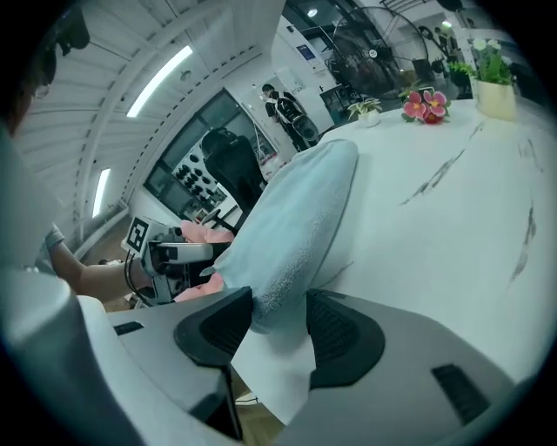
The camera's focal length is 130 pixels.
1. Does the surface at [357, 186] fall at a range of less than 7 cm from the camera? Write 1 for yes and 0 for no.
0
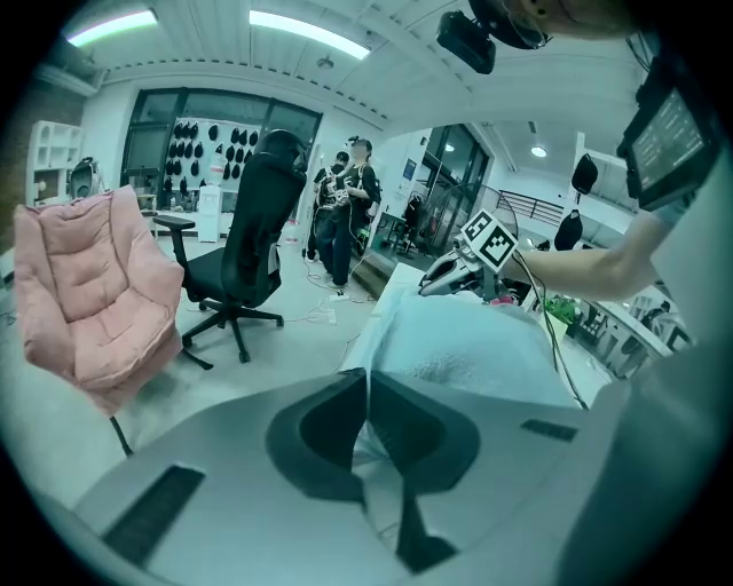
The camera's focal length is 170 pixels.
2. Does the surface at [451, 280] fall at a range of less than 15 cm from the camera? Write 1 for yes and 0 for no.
0
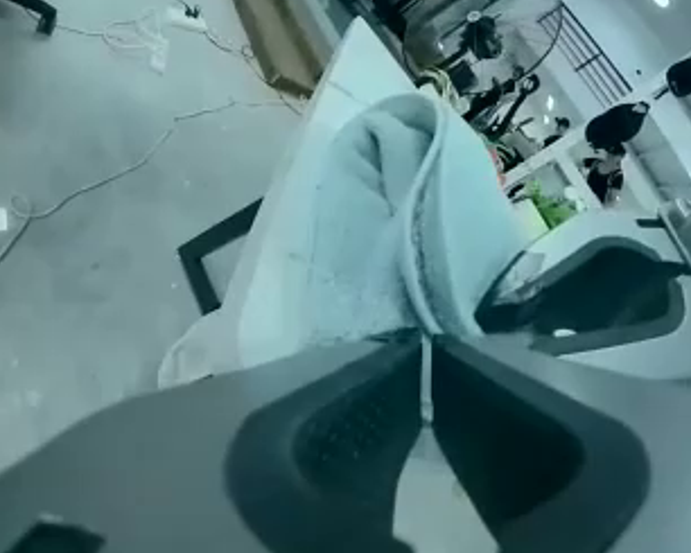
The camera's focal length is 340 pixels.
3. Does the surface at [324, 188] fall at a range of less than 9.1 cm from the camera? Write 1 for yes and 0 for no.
0
